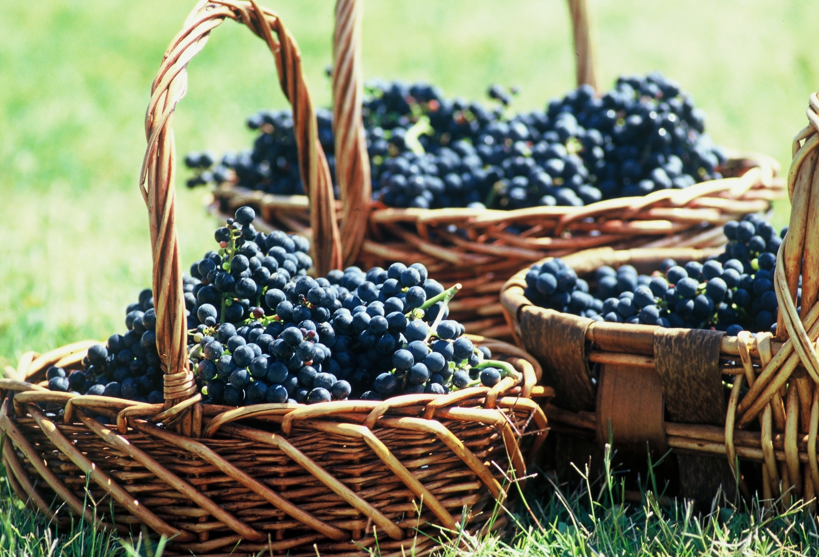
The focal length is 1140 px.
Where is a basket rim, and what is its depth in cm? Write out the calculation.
Position in the image: (524, 213)
Opposite edges: (217, 193), (782, 184)
Apparent size = sqrt((782 - 217)**2 + (193 - 184)**2) = 565 px
Real size ~ 47.7 cm
Distance from the camera = focal length * real size / apparent size = 1140 * 47.7 / 565 = 96.2 cm
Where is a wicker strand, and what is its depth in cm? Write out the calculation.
Position in the image: (241, 477)
Opposite edges: (132, 420), (345, 538)
Apparent size = sqrt((345 - 132)**2 + (538 - 420)**2) = 244 px
Real size ~ 15.1 cm
Distance from the camera = focal length * real size / apparent size = 1140 * 15.1 / 244 = 70.5 cm
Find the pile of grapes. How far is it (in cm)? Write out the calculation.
Position in the image: (496, 146)
Opposite edges: (189, 158), (722, 150)
Apparent size = sqrt((722 - 189)**2 + (158 - 150)**2) = 533 px
Real size ~ 50.9 cm
Distance from the camera = focal length * real size / apparent size = 1140 * 50.9 / 533 = 108.9 cm
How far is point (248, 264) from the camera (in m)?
0.780
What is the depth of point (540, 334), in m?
0.808
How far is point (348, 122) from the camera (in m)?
0.925
